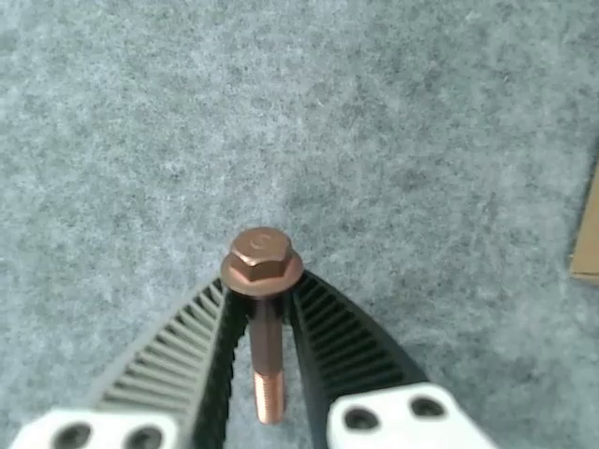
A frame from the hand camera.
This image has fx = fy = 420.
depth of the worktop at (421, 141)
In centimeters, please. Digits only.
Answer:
14.4
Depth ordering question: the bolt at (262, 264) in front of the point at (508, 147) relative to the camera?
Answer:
Yes.
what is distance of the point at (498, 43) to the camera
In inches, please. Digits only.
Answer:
5.7
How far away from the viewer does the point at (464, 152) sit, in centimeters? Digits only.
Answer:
14.4
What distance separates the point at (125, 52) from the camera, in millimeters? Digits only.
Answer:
146
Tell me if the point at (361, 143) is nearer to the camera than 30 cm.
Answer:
Yes.
